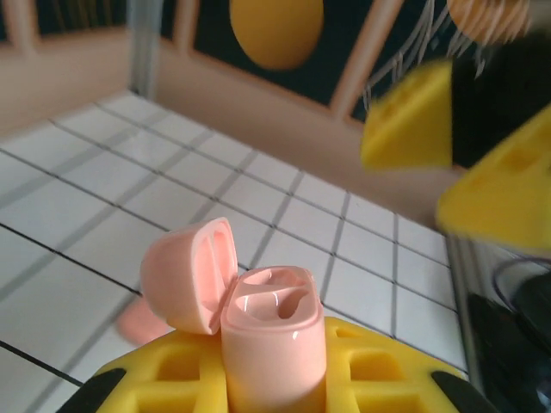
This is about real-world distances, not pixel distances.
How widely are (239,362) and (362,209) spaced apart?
1.963ft

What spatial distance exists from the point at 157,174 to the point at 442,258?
1.646ft

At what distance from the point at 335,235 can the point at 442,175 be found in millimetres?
284

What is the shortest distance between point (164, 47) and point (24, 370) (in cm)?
63.9

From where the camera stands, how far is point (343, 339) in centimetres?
7.5

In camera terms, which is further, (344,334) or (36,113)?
(36,113)

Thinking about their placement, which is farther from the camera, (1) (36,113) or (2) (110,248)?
(1) (36,113)

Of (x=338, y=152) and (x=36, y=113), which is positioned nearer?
(x=36, y=113)

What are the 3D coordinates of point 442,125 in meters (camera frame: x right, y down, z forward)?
(0.090, -0.045, 0.181)

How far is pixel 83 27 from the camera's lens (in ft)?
1.870

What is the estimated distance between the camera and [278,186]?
610 millimetres

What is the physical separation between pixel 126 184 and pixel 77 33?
0.290m

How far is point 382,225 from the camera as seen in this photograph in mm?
615

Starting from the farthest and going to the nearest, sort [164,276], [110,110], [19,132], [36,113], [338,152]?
[338,152], [110,110], [36,113], [19,132], [164,276]

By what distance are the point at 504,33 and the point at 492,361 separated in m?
0.487

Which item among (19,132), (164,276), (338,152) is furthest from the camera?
(338,152)

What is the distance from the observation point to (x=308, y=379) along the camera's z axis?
0.198 feet

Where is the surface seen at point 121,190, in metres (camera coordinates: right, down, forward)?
(-0.215, -0.025, 0.480)

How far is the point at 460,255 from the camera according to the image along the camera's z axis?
2.014ft

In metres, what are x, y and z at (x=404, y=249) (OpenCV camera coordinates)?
(0.222, 0.071, 0.579)

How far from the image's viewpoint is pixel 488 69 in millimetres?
172

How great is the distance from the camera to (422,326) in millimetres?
457

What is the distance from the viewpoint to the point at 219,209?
1.682 feet
